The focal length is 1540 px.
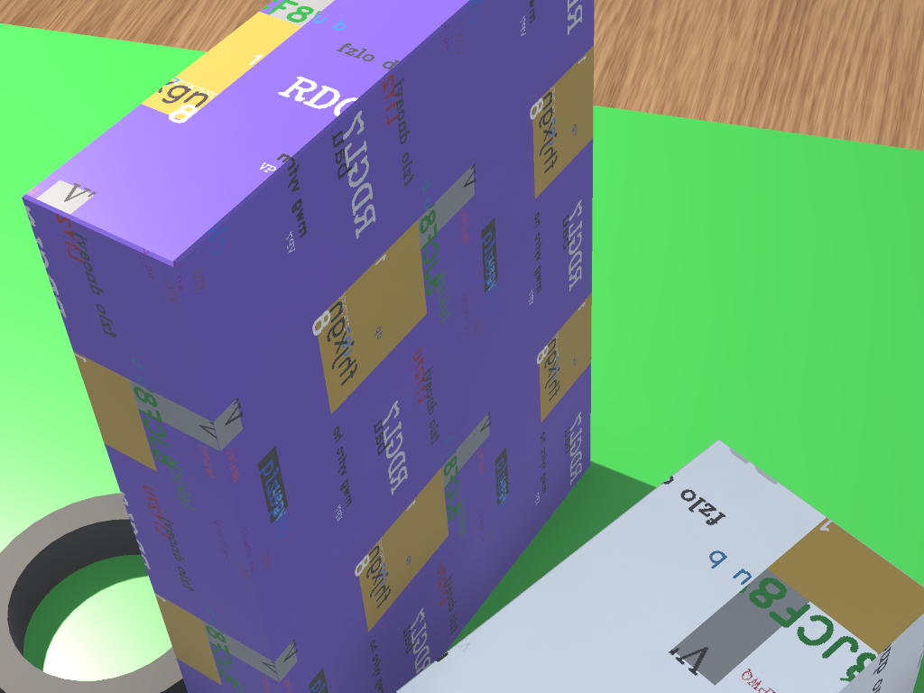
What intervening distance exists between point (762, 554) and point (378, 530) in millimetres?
141

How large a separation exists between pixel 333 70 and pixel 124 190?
0.068 metres

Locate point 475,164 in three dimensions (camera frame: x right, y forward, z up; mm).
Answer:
(4, 471, 56)

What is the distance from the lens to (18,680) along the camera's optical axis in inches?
22.65

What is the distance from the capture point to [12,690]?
1.878 ft

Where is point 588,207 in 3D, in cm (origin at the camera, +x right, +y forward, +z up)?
(4.6, 55.7, 5.0)

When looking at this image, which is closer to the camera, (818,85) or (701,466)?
(701,466)

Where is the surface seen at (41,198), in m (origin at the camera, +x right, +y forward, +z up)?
(-0.104, 0.381, 0.037)

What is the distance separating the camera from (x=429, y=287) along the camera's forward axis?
47.5 cm

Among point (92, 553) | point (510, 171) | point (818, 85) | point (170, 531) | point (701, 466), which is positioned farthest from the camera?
point (818, 85)

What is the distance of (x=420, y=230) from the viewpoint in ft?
1.498

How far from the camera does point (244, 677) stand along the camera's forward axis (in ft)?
1.654

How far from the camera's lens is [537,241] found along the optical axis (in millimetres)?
530

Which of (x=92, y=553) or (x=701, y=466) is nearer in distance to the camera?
(x=701, y=466)

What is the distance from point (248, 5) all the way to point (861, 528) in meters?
1.695

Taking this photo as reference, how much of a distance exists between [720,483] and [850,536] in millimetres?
51

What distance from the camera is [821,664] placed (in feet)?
1.692

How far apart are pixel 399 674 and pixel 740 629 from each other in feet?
0.421

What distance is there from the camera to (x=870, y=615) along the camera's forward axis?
52.8cm

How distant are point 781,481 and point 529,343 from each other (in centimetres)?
15.8

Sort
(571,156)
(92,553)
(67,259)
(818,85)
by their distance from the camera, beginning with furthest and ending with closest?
(818,85) → (92,553) → (571,156) → (67,259)

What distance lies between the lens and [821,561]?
0.545 metres
